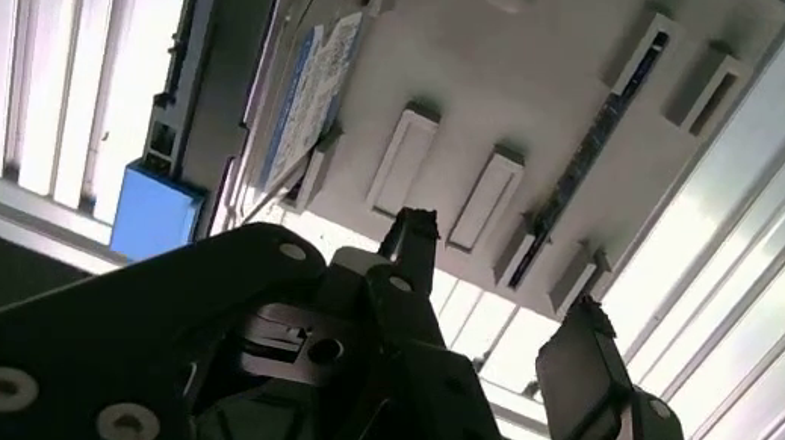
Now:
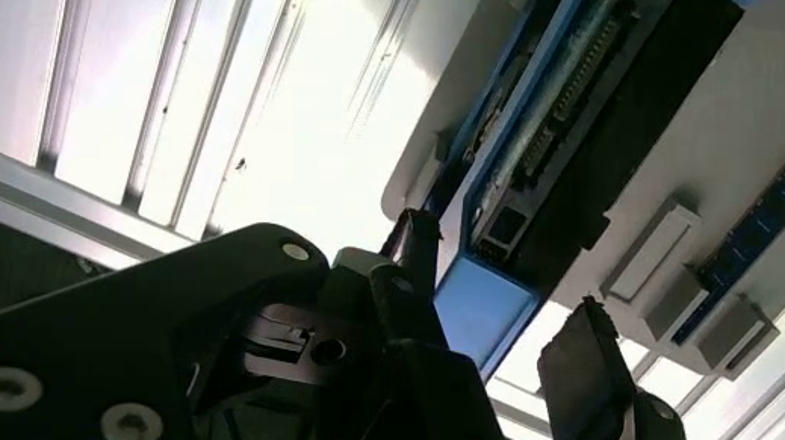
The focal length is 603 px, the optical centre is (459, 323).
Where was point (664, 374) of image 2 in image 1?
[534, 322]
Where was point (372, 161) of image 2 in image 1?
hidden
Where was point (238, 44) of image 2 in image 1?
[82, 20]
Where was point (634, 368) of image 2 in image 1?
[504, 317]
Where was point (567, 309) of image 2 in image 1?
hidden
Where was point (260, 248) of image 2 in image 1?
on the gripper
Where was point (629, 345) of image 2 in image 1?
[495, 294]
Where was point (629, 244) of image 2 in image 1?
[470, 192]
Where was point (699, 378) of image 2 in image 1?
hidden
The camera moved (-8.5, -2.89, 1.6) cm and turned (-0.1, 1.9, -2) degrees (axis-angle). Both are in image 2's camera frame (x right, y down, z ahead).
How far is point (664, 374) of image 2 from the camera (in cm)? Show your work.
In image 1: (534, 322)
Lens distortion: small
Corrected for the turn = (534, 322) rotated by (0.1, -1.9, 2) degrees = (514, 323)
Parallax in x = 514 - 664 = -150 px
Pixels from centre = 514 - 459 = 55 px
Depth = (focal length × move right - pixels from centre × move ahead) / parallax = (603 × (-8.5) - 55 × 1.6) / (-150) = (-5125.5 - 88) / (-150) = -5213.5 / (-150) = 34.8 cm
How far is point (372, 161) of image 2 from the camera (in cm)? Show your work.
In image 1: hidden, so can't triangulate
Depth ≈ 28.0 cm
